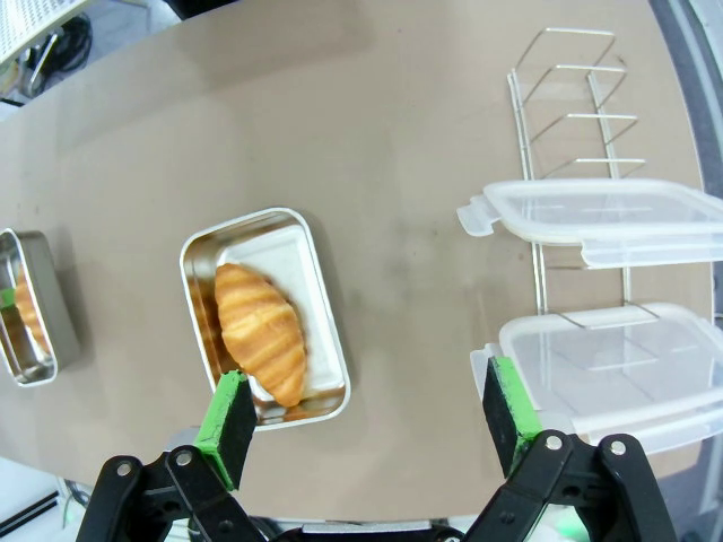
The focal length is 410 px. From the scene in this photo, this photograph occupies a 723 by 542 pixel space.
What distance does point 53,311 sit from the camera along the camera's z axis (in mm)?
378

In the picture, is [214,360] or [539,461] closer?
[539,461]

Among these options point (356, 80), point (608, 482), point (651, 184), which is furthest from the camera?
point (356, 80)

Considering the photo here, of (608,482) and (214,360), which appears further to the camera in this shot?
(214,360)

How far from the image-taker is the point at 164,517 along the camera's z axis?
0.283 ft

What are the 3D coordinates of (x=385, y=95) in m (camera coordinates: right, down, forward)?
(0.024, -0.178, 0.366)

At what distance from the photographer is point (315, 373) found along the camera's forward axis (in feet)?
1.279

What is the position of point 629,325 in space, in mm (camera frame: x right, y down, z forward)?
(234, 39, 303)

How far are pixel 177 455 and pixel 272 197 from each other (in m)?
0.327

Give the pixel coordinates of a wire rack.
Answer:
[590,116]

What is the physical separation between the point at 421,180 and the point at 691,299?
31.0cm

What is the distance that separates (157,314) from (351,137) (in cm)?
28.0

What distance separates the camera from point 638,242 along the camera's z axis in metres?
0.192

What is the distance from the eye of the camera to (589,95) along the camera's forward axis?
0.334 m

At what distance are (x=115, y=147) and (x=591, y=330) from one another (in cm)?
54.2

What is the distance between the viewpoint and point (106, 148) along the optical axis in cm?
41.8

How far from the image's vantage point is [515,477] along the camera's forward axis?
77mm

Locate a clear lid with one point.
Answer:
[621,361]

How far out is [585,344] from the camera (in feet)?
0.952
